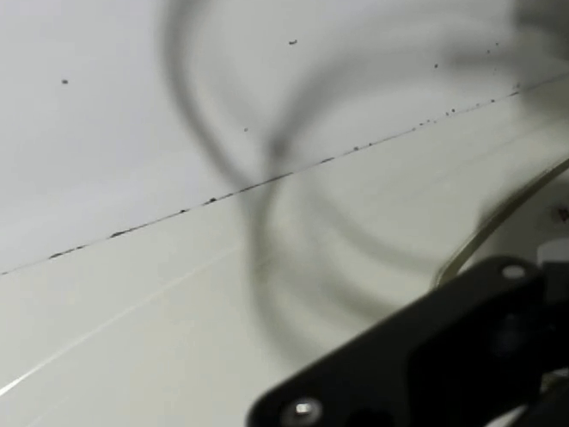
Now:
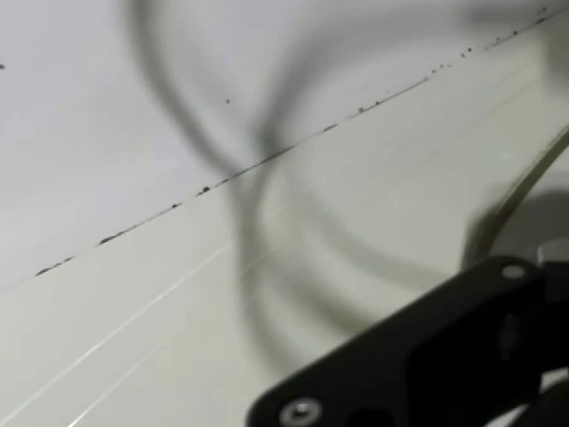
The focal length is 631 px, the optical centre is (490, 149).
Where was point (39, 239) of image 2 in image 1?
[59, 227]
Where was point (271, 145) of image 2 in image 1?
[275, 169]
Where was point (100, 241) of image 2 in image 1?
[112, 234]
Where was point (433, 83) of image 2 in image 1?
[419, 134]
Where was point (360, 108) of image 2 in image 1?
[355, 147]
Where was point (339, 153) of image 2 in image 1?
[332, 183]
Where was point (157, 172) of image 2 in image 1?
[174, 181]
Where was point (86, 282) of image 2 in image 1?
[95, 269]
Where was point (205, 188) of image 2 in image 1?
[212, 199]
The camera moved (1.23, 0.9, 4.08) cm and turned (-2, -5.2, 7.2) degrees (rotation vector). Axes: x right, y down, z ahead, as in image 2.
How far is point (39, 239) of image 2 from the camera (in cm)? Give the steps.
Same point in image 1: (59, 227)
Lens distortion: small
Without the rotation = (59, 227) rotated by (2, 5.2, -7.2) degrees = (151, 248)
Disparity in x = 151 - 39 = 112 px
Pixels from centre = 151 - 490 = -339 px
Depth = (focal length * move right - pixels from centre * move ahead) / disparity = (631 * 1.23 - (-339) * 4.08) / 112 = (776.13 - (-1383.12)) / 112 = 2159.25 / 112 = 19.3 cm
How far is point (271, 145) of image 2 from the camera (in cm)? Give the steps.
Same point in image 1: (275, 169)
Lens distortion: small
Without the rotation = (275, 169) rotated by (2, 5.2, -7.2) degrees = (340, 169)
Disparity in x = 340 - 271 = 69 px
Pixels from centre = 340 - 490 = -150 px
Depth = (focal length * move right - pixels from centre * move ahead) / disparity = (631 * 1.23 - (-150) * 4.08) / 69 = (776.13 - (-612)) / 69 = 1388.13 / 69 = 20.1 cm
